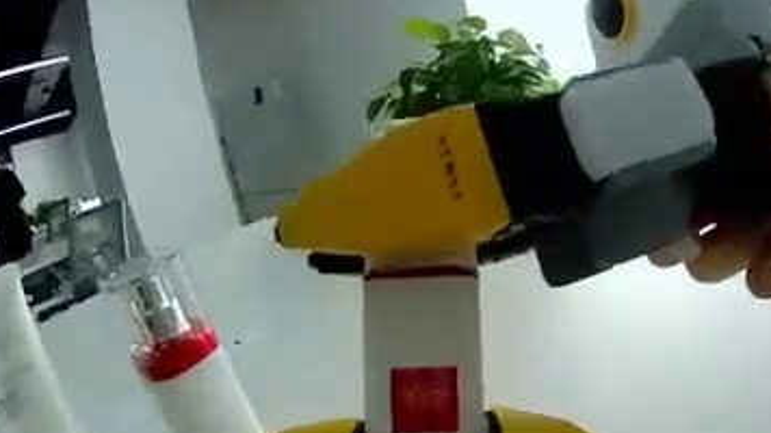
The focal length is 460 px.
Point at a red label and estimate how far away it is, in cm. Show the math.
Position in the image: (425, 410)
Edge pixels: (390, 399), (460, 399)
Size in the image = 460 - 390 = 70 px
True size ≈ 1.5 cm
Distance from the camera = focal length · true size / size in the image = 460 · 1.5 / 70 = 9.9 cm
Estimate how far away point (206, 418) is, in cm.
17.2
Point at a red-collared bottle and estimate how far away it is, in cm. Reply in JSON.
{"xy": [178, 377], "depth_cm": 16.6}
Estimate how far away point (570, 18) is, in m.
2.117
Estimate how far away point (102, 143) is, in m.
2.281
